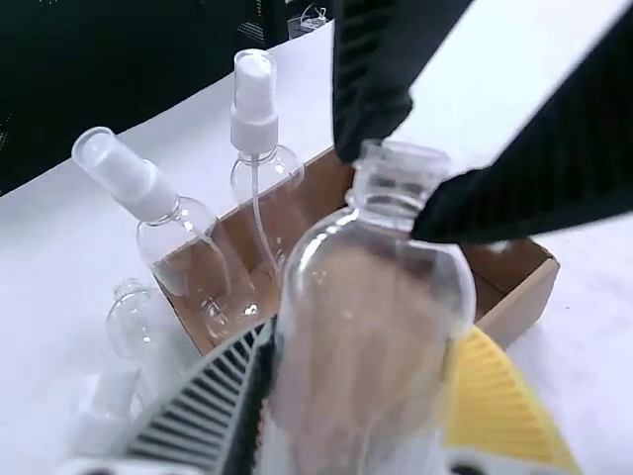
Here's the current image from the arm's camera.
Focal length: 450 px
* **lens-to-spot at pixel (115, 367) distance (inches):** 9.8
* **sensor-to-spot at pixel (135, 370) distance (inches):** 9.7
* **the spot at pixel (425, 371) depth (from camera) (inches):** 4.1
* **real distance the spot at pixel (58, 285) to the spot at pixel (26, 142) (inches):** 6.8
